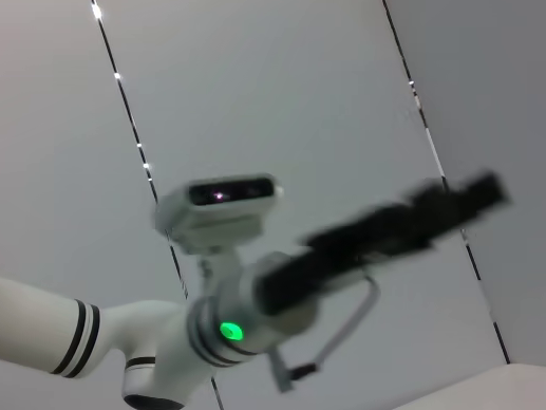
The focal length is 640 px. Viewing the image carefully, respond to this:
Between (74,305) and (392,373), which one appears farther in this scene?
(392,373)

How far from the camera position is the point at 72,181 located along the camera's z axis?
0.817 metres

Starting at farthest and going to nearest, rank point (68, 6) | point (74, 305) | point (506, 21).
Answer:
point (68, 6) → point (506, 21) → point (74, 305)

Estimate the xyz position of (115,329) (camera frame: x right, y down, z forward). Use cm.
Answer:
(-11.7, 9.3, 47.6)

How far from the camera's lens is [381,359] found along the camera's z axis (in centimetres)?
88.0

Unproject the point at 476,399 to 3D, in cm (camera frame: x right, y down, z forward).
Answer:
(25.3, 24.3, 80.3)

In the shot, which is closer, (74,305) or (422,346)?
(74,305)

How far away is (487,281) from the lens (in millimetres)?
907

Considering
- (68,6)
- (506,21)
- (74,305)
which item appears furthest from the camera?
(68,6)

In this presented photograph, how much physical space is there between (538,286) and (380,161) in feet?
0.868

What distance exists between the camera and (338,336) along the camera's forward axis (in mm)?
871

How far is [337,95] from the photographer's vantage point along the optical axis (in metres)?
0.914

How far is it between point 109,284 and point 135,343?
0.348 metres

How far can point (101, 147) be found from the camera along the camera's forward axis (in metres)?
0.833

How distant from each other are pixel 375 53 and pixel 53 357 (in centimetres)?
65.8

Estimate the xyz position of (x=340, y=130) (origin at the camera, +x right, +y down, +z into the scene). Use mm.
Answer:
(96, -106, 909)

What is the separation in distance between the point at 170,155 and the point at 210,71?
0.131 m

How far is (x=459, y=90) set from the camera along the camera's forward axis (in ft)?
2.747

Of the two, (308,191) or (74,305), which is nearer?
(74,305)

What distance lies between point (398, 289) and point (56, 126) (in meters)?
0.509

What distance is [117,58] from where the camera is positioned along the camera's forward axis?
0.855m

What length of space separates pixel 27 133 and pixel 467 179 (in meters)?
0.580

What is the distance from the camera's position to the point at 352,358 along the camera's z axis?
871mm
